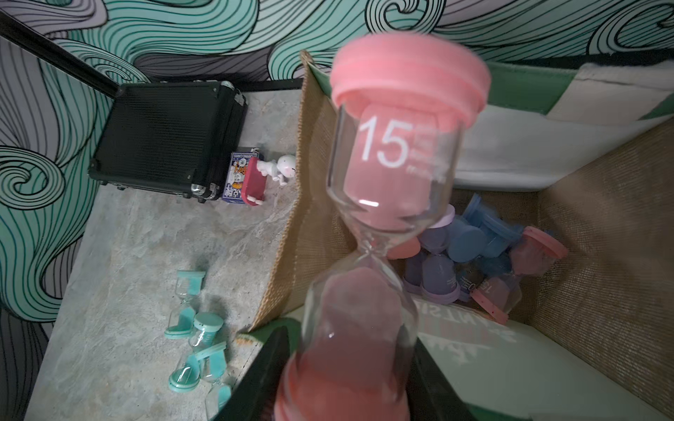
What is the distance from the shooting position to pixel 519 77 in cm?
12.4

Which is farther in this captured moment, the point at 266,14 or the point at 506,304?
the point at 266,14

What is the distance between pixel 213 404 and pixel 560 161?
544mm

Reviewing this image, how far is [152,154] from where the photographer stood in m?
0.435

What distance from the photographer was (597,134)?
16.6 cm

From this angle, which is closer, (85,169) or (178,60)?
(178,60)

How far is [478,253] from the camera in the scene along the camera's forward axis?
10.46 inches

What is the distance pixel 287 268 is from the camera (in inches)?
6.19

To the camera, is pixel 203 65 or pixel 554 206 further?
pixel 203 65

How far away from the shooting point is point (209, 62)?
49.9cm

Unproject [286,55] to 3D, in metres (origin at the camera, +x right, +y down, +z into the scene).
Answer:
(-0.106, -0.276, 0.456)

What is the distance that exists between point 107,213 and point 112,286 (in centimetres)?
15.1

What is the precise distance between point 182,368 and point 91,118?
2.066 ft

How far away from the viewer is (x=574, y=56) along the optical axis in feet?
1.220

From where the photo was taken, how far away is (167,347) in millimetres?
414

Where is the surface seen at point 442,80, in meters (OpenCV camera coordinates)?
(0.026, -0.031, 0.061)

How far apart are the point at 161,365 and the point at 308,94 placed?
19.70 inches
